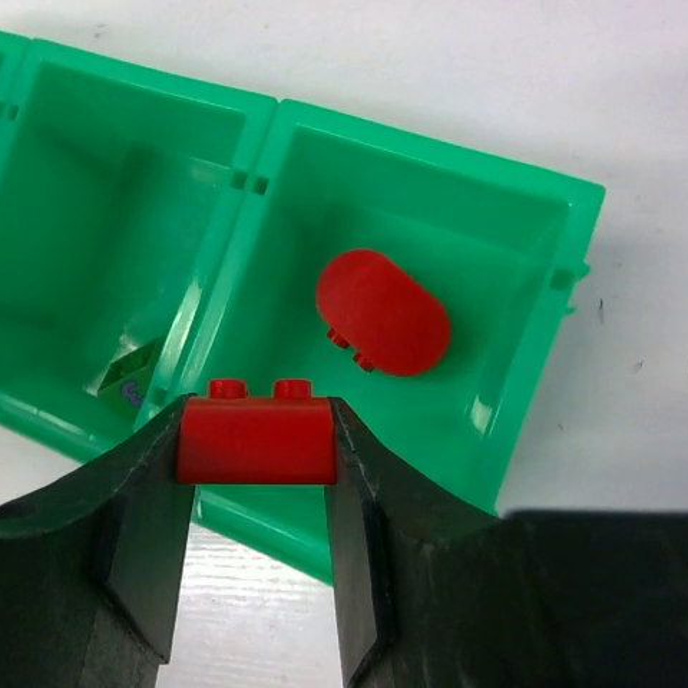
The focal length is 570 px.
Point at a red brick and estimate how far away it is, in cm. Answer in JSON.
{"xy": [257, 440], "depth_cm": 12.4}
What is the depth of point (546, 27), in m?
0.262
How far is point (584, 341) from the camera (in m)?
0.249
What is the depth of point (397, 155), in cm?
19.6
